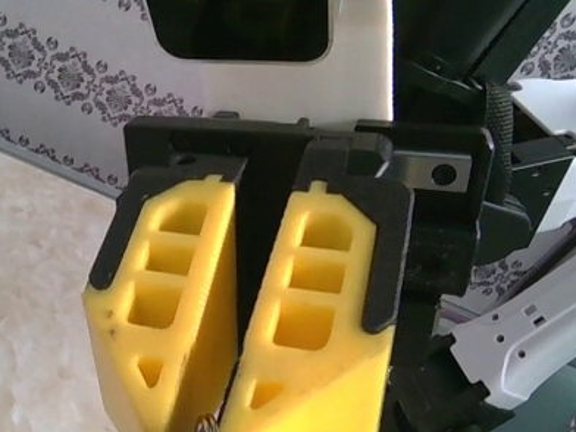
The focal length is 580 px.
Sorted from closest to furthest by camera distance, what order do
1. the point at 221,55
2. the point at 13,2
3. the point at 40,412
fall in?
the point at 221,55 → the point at 40,412 → the point at 13,2

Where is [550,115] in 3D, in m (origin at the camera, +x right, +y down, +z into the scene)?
(0.119, -0.045, 0.286)

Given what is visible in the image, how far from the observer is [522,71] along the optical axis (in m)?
0.672

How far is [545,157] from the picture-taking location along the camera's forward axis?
261 mm

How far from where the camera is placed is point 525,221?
0.254 metres

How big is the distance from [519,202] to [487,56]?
0.077m

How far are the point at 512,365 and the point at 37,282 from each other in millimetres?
398

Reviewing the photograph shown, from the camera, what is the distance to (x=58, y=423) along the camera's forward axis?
0.404m

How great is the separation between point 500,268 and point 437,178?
701mm

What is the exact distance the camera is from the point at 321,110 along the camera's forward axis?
6.40 inches

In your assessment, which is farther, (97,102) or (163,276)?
(97,102)

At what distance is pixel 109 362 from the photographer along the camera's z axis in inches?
4.14

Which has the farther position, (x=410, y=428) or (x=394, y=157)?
(x=410, y=428)

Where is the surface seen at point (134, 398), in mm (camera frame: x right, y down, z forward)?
(-27, 32, 98)

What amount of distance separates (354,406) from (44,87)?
0.657m

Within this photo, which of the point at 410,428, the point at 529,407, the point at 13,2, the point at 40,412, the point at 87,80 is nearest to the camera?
the point at 40,412

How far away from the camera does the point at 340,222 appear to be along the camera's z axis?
4.95 inches

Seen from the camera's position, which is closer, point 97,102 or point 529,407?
point 97,102

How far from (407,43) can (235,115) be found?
72 millimetres

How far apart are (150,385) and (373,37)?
0.095 meters

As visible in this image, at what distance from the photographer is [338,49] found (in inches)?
5.79

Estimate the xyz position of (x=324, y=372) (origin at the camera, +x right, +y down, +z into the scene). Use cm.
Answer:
(0.6, 2.7, 10.0)

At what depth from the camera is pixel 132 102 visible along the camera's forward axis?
67.4cm
